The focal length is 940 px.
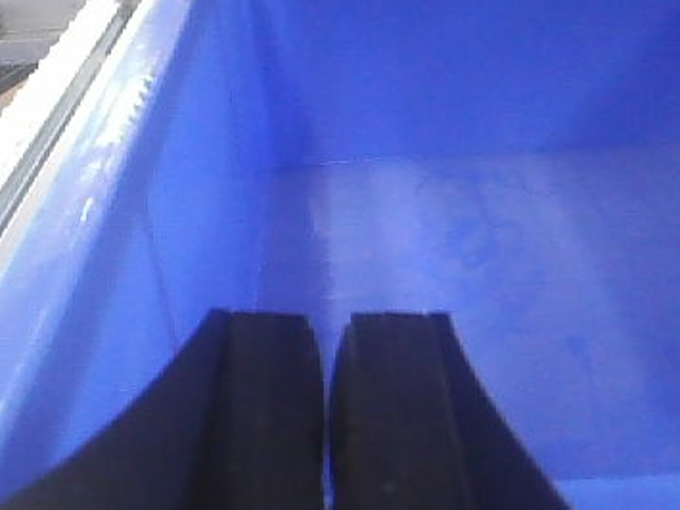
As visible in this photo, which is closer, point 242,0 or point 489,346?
point 489,346

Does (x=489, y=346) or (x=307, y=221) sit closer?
(x=489, y=346)

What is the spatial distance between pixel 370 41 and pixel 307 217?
11.5 cm

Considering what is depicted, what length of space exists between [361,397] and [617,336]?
0.371m

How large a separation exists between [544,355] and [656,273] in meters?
0.089

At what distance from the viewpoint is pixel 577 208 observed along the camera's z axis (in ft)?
1.777

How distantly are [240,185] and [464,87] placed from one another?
0.616 ft

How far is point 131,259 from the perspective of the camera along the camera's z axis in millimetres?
246

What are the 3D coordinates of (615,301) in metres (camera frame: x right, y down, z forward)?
(0.132, 0.022, 0.468)

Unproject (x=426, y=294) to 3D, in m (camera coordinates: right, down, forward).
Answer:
(0.043, 0.019, 0.481)

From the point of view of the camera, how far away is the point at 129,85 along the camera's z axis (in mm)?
294

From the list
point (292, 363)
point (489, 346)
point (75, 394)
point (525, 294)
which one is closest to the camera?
point (292, 363)

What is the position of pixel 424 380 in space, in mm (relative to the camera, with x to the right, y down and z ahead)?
(9, 13, 101)

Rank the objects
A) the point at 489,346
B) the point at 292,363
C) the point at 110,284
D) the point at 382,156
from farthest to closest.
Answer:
the point at 382,156
the point at 489,346
the point at 110,284
the point at 292,363

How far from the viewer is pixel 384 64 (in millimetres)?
572

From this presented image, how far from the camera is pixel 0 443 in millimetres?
160

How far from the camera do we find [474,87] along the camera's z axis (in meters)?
0.581

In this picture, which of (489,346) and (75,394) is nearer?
(75,394)

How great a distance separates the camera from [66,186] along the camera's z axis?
0.239 metres

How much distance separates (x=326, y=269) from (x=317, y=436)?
1.331 feet

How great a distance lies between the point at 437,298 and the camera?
477mm

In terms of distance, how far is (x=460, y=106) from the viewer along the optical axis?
1.925ft
